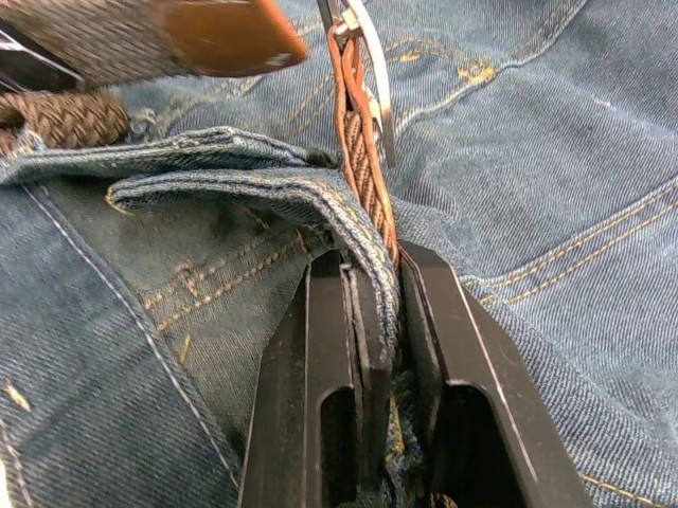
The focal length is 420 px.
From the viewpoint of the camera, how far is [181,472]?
9.2 centimetres

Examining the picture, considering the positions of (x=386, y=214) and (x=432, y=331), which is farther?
(x=386, y=214)

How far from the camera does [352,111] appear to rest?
0.095m

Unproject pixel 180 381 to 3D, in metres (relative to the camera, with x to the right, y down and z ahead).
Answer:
(-0.038, 0.032, 0.100)

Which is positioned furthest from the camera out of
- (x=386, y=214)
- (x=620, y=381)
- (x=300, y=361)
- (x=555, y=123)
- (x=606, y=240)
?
(x=555, y=123)

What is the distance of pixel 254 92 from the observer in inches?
6.69

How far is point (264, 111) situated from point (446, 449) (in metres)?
0.140

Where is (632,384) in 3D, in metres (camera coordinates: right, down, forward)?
(0.081, 0.038, 0.116)

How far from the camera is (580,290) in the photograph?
13.5cm

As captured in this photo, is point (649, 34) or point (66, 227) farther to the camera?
point (649, 34)

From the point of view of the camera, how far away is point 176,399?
98 millimetres

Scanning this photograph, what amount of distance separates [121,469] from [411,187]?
114 mm

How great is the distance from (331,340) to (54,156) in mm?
102

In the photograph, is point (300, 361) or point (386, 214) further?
point (386, 214)

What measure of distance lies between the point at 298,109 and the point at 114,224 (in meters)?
0.081

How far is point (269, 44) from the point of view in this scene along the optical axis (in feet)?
0.315

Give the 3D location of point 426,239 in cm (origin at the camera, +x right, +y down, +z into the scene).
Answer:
(2.6, -0.3, 12.9)

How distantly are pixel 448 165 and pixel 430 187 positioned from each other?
0.59 inches

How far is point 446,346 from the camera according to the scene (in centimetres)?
6.2

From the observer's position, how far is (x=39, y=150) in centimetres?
12.0

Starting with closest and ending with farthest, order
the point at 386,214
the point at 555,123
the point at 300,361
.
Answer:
the point at 300,361
the point at 386,214
the point at 555,123

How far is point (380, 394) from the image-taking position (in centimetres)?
6.5

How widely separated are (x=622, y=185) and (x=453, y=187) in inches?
2.76
